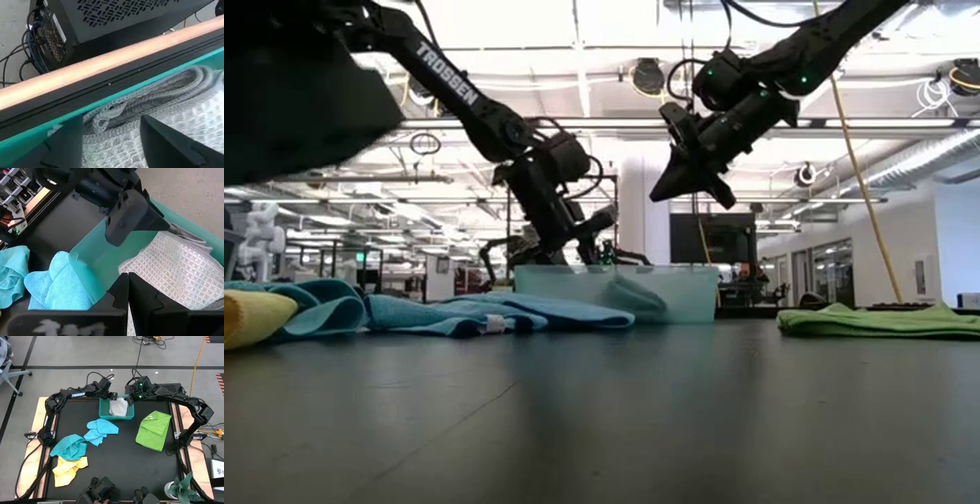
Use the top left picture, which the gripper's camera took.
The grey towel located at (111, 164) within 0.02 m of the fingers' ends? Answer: No
